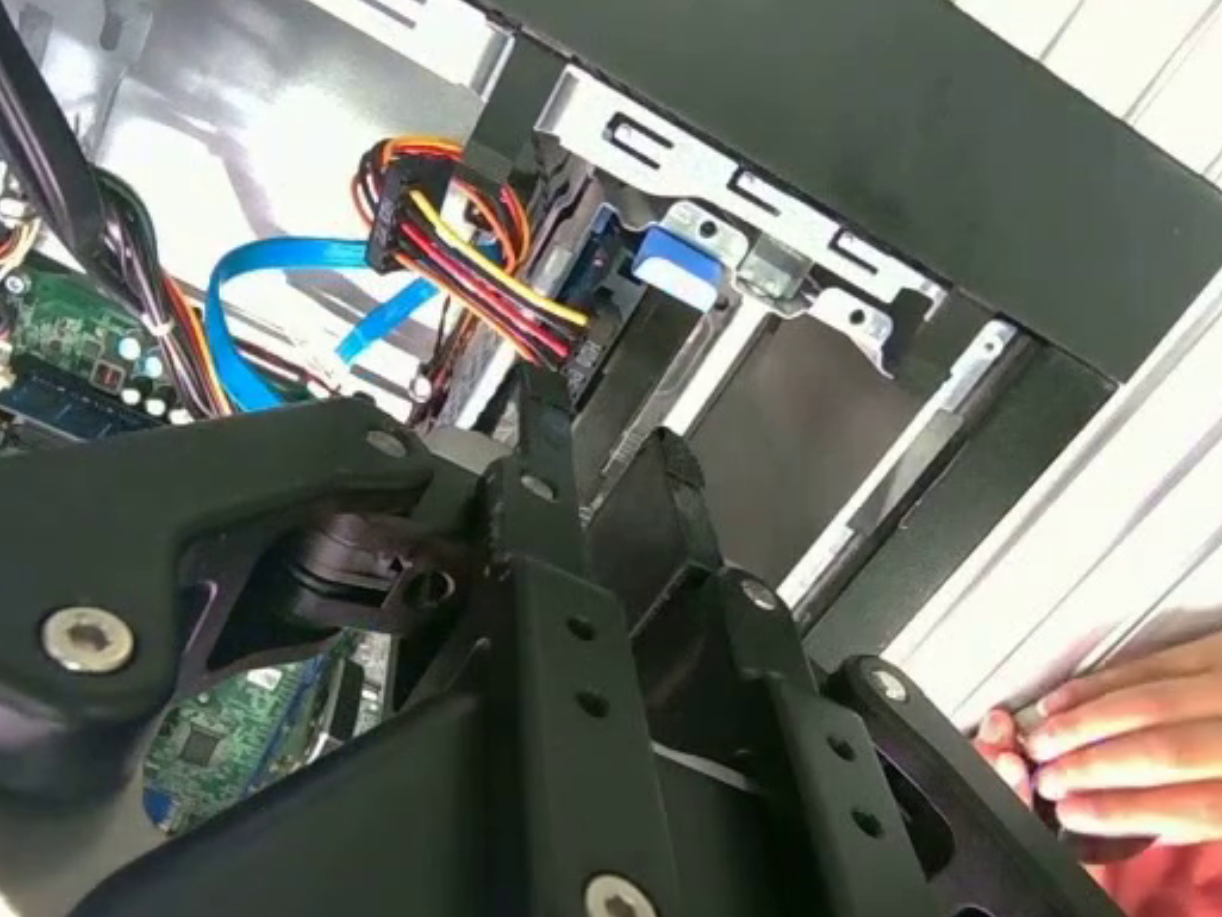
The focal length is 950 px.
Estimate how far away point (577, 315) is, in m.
0.188
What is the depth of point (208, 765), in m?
0.441
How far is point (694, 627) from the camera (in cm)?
12.5
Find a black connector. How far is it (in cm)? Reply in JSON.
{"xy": [429, 175], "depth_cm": 18.9}
